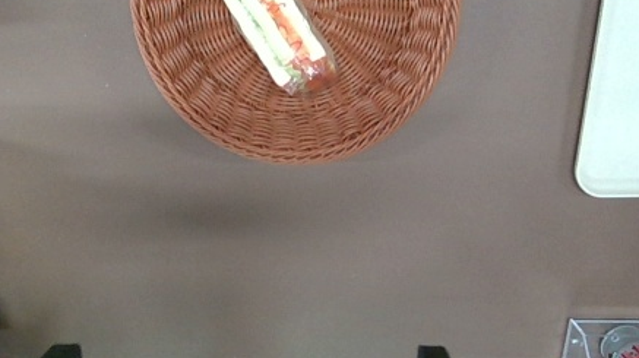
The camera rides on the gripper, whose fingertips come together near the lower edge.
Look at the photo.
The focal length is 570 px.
**Question:** wrist camera vertical offset from the gripper axis to the sandwich
**Answer:** up 12.9 cm

**Question:** Would moving the gripper 10 cm in its pointing direction leave it still before the sandwich? Answer yes or no.
**Answer:** yes

